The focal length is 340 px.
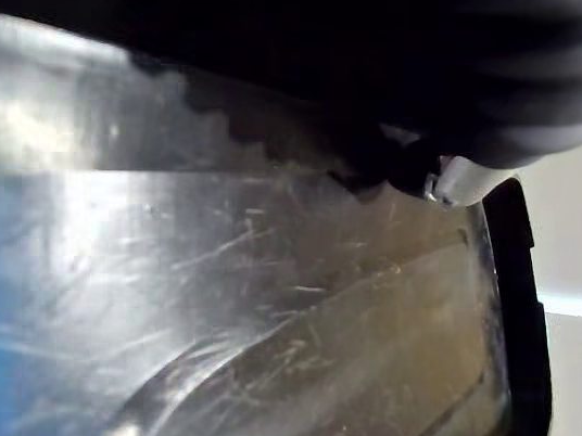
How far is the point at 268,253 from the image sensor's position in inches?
3.10

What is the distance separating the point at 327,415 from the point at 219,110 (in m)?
0.080

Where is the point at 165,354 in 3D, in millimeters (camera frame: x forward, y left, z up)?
(64, 24, -26)

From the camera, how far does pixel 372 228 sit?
0.102 metres

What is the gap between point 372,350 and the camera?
9.9 centimetres

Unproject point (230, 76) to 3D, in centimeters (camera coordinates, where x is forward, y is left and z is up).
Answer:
(7.4, 1.2, 3.0)

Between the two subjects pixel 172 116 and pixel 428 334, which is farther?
pixel 428 334

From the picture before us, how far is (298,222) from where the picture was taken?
0.277 ft

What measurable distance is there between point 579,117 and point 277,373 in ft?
0.246

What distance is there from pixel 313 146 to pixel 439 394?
103mm

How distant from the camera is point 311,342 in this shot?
0.085 metres

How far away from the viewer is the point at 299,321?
8.3 cm

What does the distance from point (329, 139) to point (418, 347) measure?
0.256ft

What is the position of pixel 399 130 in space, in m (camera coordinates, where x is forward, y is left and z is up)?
(0.101, -0.032, 0.026)

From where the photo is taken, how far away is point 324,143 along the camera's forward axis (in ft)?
0.292

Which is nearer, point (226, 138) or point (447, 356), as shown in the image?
point (226, 138)

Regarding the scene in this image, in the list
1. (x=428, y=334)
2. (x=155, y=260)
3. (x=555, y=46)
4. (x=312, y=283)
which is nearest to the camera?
(x=555, y=46)

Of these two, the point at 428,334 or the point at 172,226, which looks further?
the point at 428,334

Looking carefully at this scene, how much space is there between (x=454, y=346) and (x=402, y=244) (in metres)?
0.055

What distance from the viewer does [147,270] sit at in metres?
0.063

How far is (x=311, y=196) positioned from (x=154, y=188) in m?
0.038

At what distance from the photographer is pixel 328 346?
8.8cm

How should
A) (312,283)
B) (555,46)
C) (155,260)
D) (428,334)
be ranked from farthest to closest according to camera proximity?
1. (428,334)
2. (312,283)
3. (155,260)
4. (555,46)
